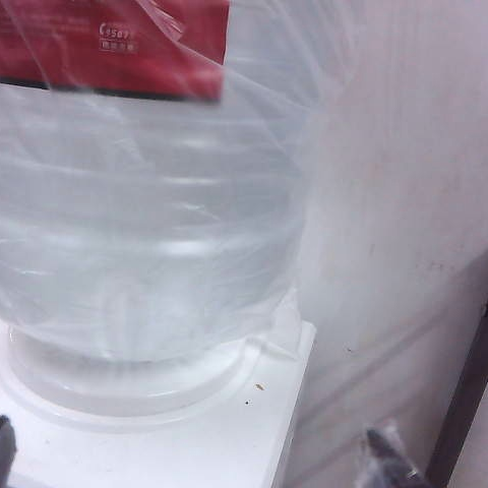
**Question:** Looking at this frame, how far are the fingertips from the big bottle seen at (109, 193)? In mm, please. Answer in JSON.
**Answer:** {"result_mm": 153}

